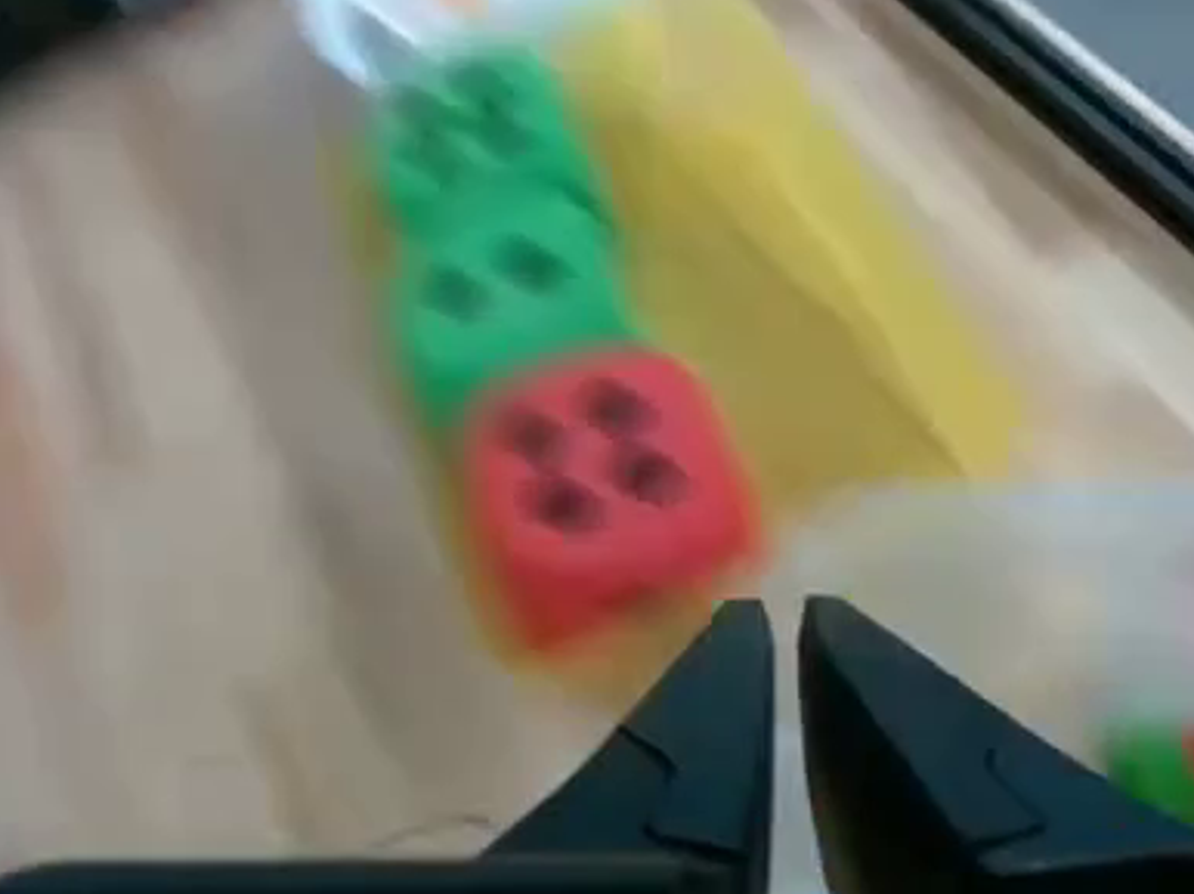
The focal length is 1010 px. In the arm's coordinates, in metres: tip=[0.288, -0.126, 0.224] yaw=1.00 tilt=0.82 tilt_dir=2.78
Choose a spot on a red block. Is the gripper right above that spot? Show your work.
Red block: at (604, 484)
Where the gripper would land: (899, 859)
Error right in the image ≈ -0.074 m
Error up in the image ≈ 0.096 m
Image right, in the arm's axes = (cos(yaw), sin(yaw)) = (cos(1.00), sin(1.00)) = (0.540, 0.841)
Image up, in the arm's axes = (-sin(yaw), cos(yaw)) = (-0.841, 0.540)
Move = error right × image right + error up × image up = -0.074 × (0.540, 0.841) + 0.096 × (-0.841, 0.540) = (-0.121, -0.010) m
Goal = tip + move = (0.288, -0.126) + (-0.121, -0.010) = (0.167, -0.136) m
Length of the move = √((-0.121)² + (-0.010)²) = 0.121 m
Lined up (within 0.02 m)? 0.121 ≥ 0.02, so no
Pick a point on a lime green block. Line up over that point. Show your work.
Lime green block: at (508, 301)
Where the gripper would land: (899, 859)
Error right in the image ≈ -0.110 m
Error up in the image ≈ 0.167 m
Image right, in the arm's axes = (cos(yaw), sin(yaw)) = (cos(1.00), sin(1.00)) = (0.540, 0.841)
Image up, in the arm's axes = (-sin(yaw), cos(yaw)) = (-0.841, 0.540)
Move = error right × image right + error up × image up = -0.110 × (0.540, 0.841) + 0.167 × (-0.841, 0.540) = (-0.200, -0.002) m
Goal = tip + move = (0.288, -0.126) + (-0.200, -0.002) = (0.088, -0.128) m
Length of the move = √((-0.200)² + (-0.002)²) = 0.200 m
Lined up to begin with (within 0.02 m)? 0.200 ≥ 0.02, so no
